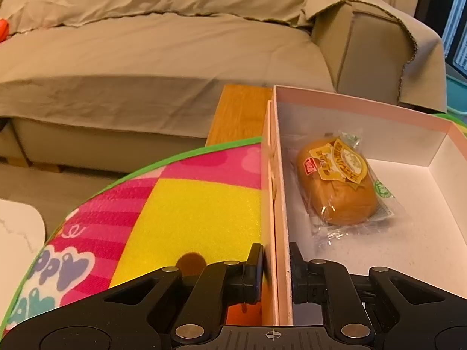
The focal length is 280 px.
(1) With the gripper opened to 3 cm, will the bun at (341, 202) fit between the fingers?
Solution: no
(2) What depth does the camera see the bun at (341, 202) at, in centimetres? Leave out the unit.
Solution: 19.2
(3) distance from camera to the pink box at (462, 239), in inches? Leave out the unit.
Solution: 8.1
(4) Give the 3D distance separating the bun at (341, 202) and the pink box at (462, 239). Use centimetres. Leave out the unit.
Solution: 12.8
